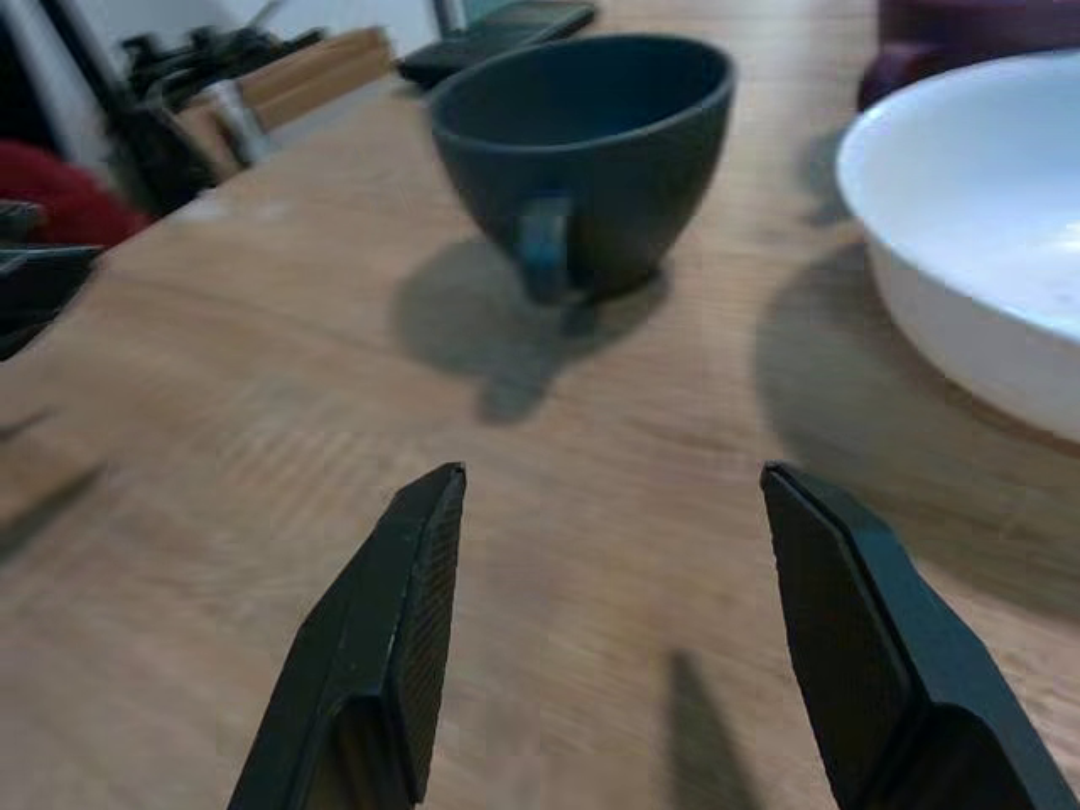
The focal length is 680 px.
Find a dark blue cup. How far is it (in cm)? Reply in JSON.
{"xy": [581, 161], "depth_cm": 17.0}
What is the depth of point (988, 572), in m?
0.125
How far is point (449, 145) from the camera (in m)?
0.186
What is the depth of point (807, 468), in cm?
15.1
